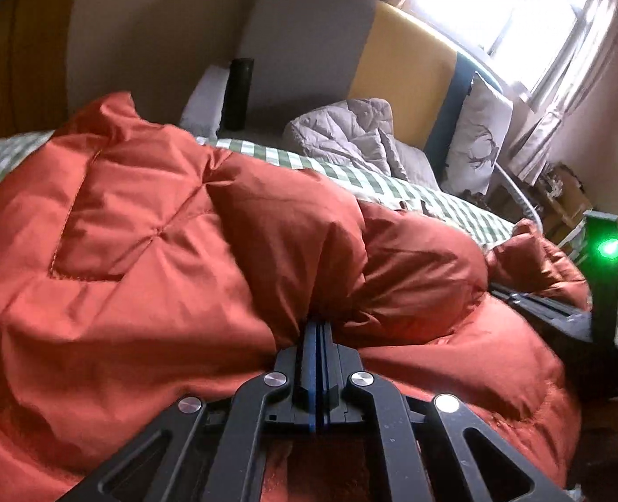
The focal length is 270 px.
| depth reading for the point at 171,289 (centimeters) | 8.9 |
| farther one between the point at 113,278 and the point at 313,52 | point at 313,52 |
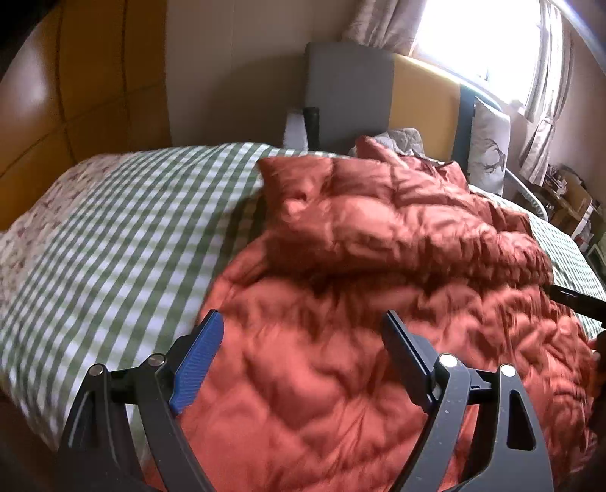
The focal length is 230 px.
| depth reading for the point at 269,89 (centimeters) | 98.7 |
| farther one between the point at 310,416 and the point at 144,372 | point at 310,416 |
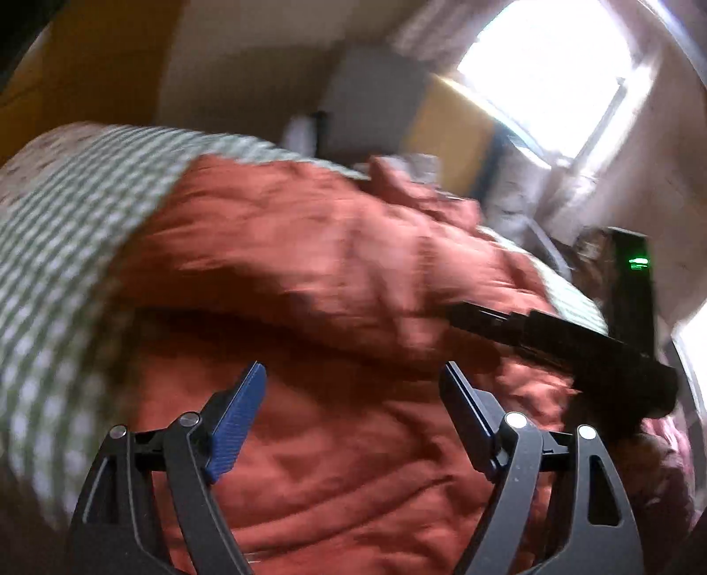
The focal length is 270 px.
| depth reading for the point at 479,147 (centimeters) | 101.1 |
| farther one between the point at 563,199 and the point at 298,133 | point at 563,199 |
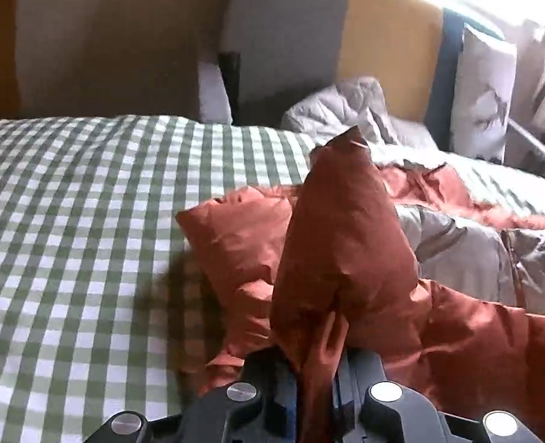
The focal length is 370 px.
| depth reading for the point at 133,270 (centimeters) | 33.0 |
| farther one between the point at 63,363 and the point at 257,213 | point at 257,213 |
